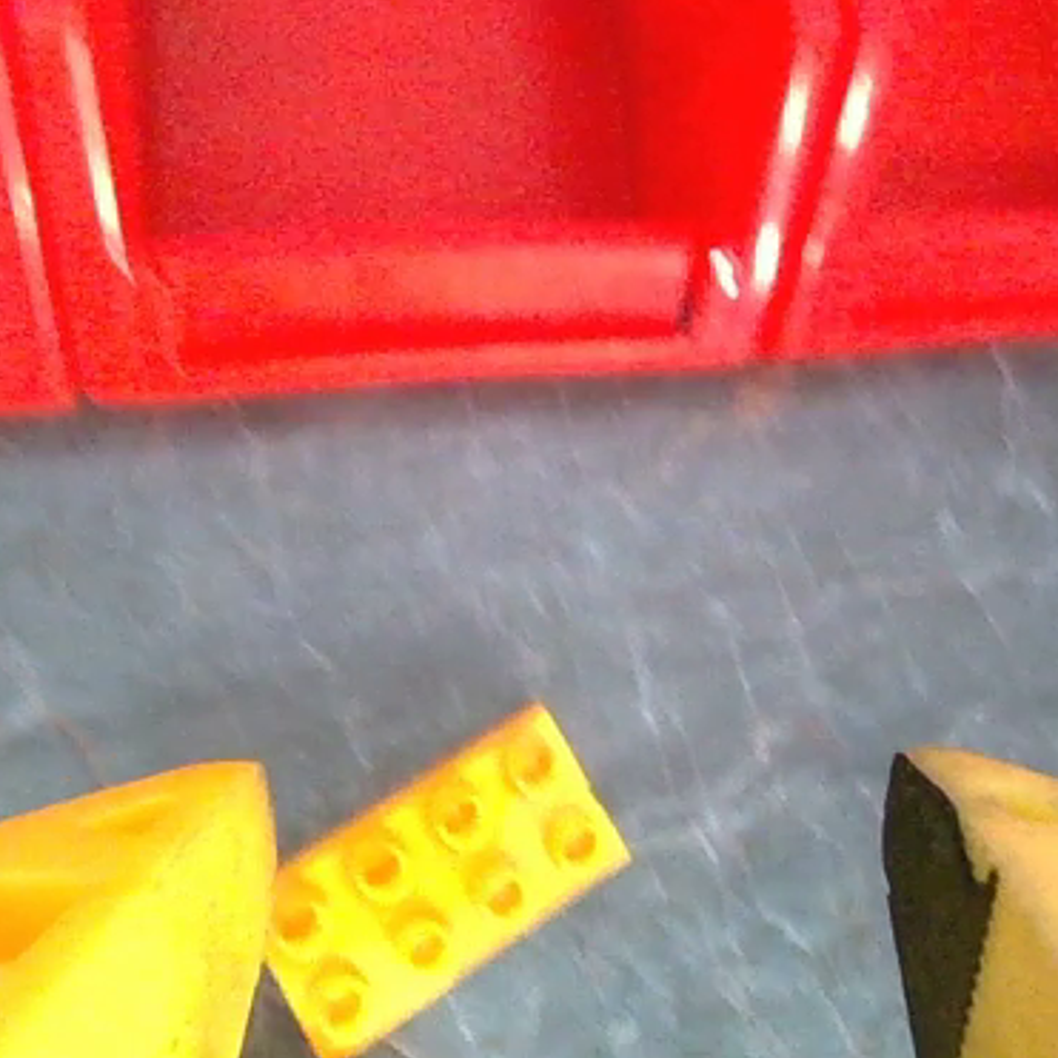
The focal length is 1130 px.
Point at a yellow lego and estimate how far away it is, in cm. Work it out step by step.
Position in the image: (446, 876)
Opposite edges: (281, 986), (585, 779)
Size in the image = √((585 − 281)² + (986 − 779)²) = 368 px
Actual size ≈ 6.3 cm
Depth = focal length × actual size ÷ size in the image = 1130 × 6.3 ÷ 368 = 19.3 cm
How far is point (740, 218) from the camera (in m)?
0.192
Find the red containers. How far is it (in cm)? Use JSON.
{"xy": [403, 292], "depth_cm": 18.8}
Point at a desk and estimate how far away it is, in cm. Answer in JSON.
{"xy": [1033, 566], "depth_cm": 25.2}
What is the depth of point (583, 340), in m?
0.201
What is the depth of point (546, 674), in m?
0.221
